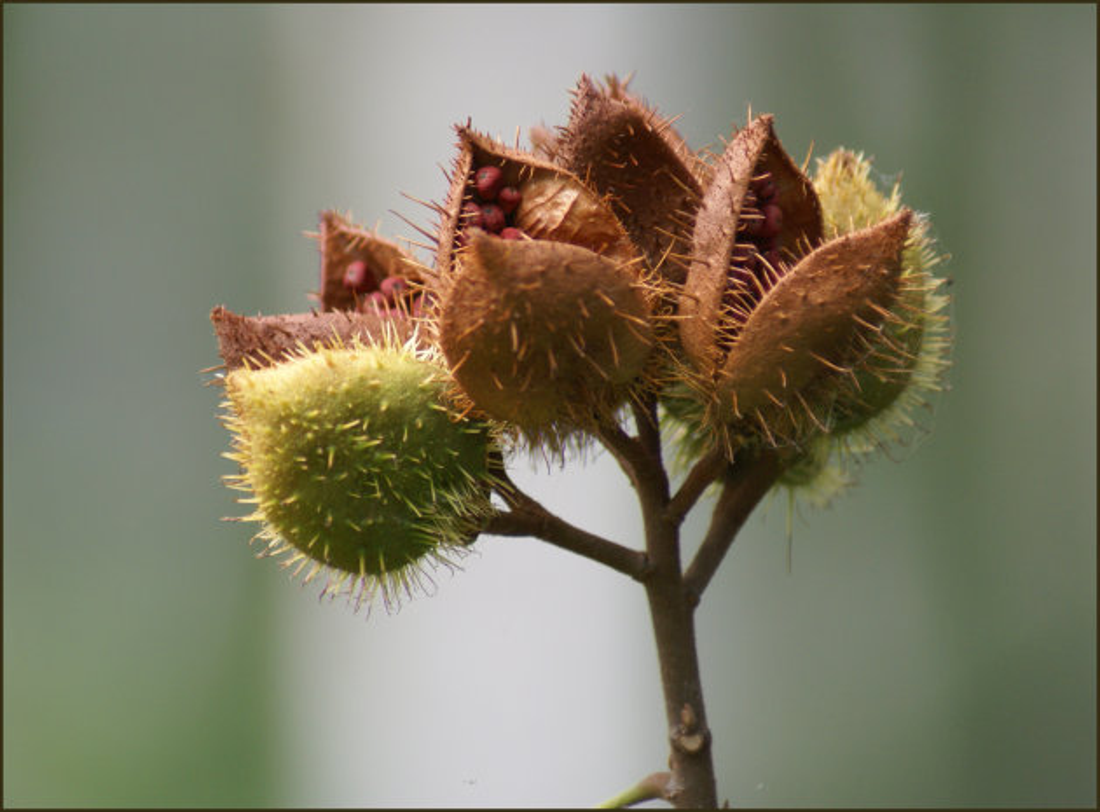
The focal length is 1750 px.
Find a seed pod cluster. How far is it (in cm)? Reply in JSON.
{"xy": [578, 334], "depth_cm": 21.4}
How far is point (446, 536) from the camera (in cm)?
23.3
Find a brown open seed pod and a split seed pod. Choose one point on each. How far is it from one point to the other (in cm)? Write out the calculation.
Brown open seed pod: pixel (735, 241), depth ≈ 22.7 cm
Split seed pod: pixel (542, 299), depth ≈ 21.0 cm
Difference across the image ≈ 2.7 cm
Depth difference = 22.7 - 21.0 = 1.7 cm
Straight-line distance = √(difference across the image² + depth difference²) = √(2.7² + 1.7²) = 3.2 cm
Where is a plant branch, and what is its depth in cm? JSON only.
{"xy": [570, 540], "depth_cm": 24.5}
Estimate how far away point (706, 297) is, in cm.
22.2
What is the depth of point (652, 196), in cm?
23.8
